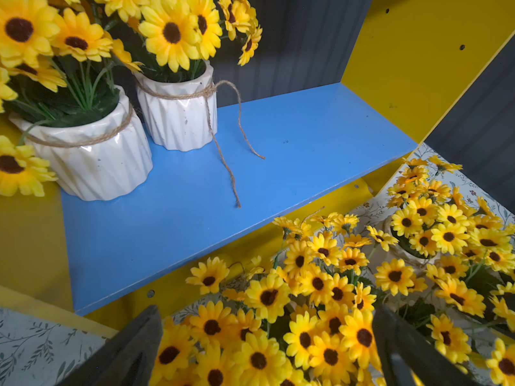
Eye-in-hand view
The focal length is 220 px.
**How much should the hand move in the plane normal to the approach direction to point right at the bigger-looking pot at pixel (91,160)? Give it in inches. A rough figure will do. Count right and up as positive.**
-6, 1

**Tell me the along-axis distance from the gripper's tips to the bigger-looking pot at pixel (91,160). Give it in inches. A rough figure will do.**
5

